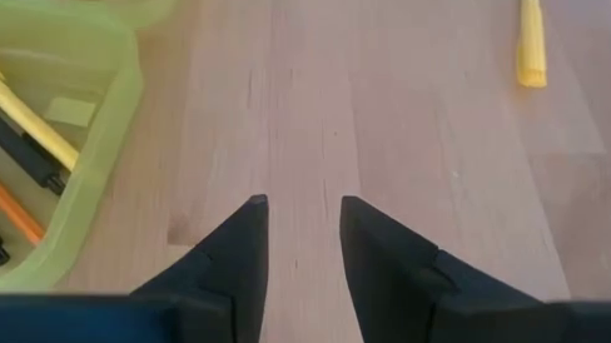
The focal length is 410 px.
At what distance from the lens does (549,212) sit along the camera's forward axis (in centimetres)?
21.9

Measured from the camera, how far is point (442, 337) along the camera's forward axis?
2.35 inches

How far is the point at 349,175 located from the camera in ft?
0.702

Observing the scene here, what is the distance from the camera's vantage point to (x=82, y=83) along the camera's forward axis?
216 mm

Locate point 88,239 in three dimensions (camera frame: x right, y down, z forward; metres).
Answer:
(-0.102, 0.032, 0.182)

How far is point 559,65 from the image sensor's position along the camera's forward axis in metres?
0.268

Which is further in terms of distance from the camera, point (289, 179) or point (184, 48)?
point (184, 48)

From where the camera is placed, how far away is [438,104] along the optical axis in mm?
242

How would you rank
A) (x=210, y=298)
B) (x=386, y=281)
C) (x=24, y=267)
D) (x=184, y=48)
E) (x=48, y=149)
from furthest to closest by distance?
(x=184, y=48) > (x=48, y=149) > (x=24, y=267) > (x=386, y=281) > (x=210, y=298)

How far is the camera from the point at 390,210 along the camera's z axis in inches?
8.20

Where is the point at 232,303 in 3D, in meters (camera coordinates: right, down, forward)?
(-0.011, 0.020, 0.061)

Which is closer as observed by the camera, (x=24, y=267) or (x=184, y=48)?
(x=24, y=267)

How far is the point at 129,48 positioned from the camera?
20.8cm

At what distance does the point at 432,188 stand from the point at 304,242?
7.3cm

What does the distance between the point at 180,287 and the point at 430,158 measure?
186mm

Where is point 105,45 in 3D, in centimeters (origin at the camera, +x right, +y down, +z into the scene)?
(-11.2, -7.1, 21.6)

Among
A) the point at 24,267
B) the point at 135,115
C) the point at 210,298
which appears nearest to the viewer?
the point at 210,298

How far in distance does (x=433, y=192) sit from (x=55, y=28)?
221 millimetres

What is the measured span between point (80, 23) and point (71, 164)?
0.260ft

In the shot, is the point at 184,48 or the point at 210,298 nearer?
the point at 210,298

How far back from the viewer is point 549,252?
0.209 metres

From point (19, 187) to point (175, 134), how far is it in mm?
80

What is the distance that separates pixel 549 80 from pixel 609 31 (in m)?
0.071
